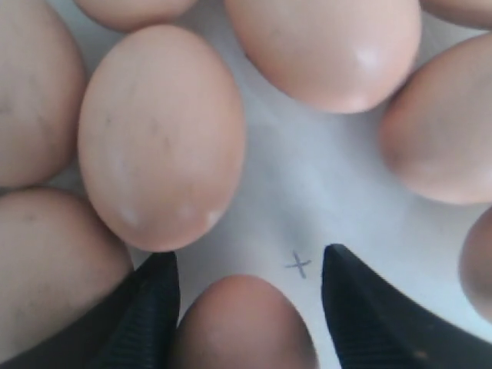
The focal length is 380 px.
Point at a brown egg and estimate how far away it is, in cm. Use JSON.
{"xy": [161, 138], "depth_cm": 8.3}
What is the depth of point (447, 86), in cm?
8.5
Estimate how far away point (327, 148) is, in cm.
12.8
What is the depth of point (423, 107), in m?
0.09
